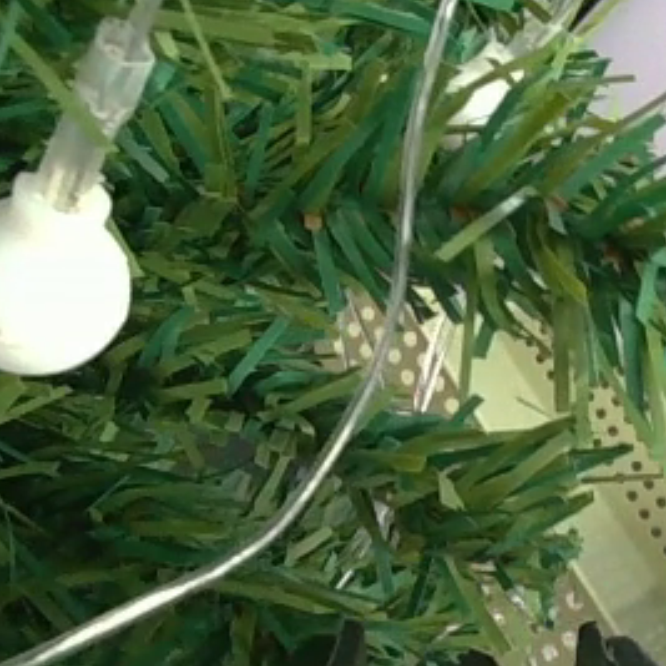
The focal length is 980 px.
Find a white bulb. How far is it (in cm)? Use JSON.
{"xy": [28, 273], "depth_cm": 7.8}
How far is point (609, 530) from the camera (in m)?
0.673
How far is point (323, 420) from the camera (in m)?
0.122
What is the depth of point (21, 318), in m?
0.079
